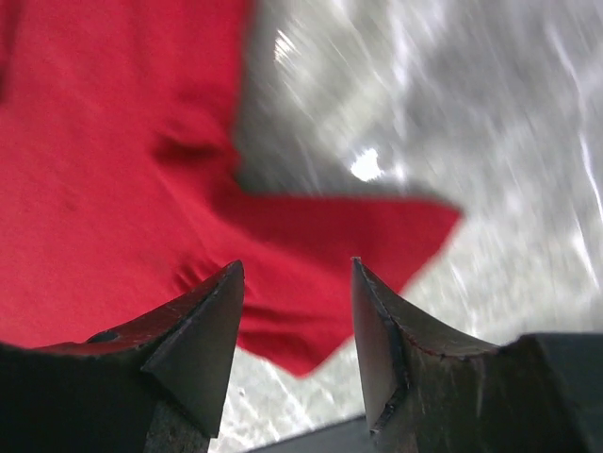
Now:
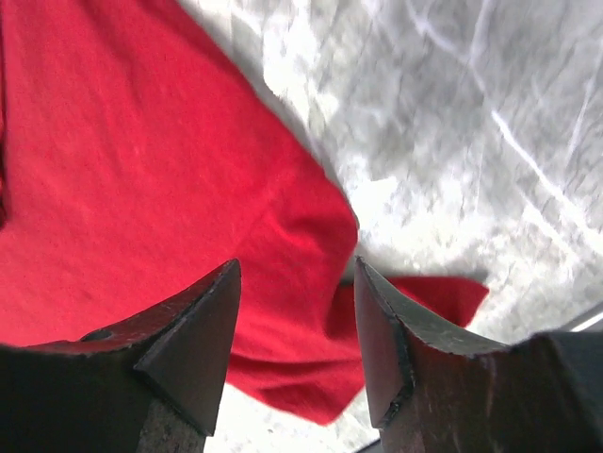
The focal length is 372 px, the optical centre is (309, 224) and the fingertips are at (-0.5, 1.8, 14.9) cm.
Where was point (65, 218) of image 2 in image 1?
[65, 113]
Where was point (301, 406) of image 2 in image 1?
[280, 354]
